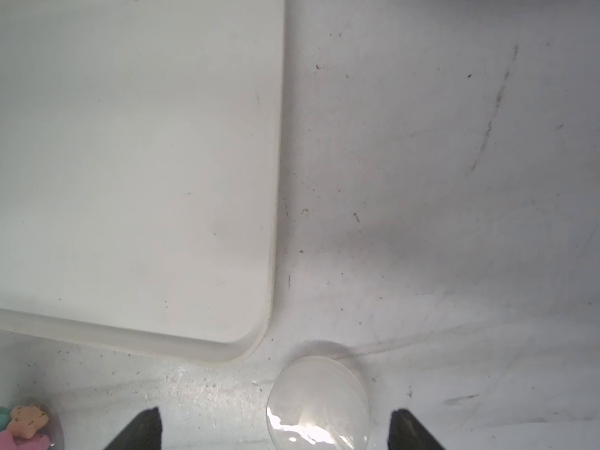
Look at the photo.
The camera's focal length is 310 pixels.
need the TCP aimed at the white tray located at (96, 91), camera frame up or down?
up
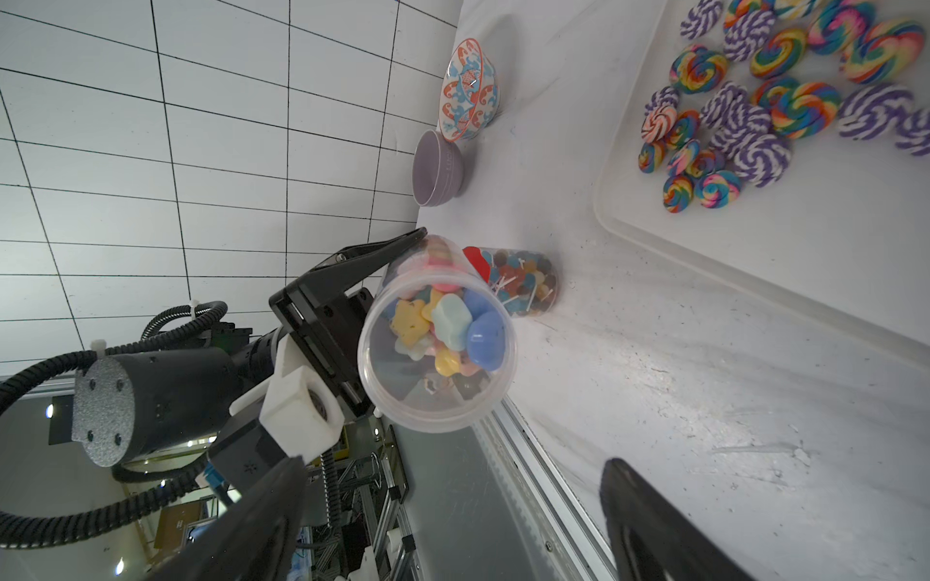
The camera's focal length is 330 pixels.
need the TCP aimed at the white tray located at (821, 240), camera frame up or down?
up
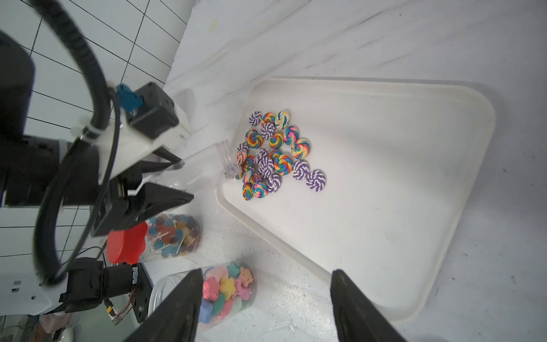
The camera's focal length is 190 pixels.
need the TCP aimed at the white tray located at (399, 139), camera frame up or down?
up
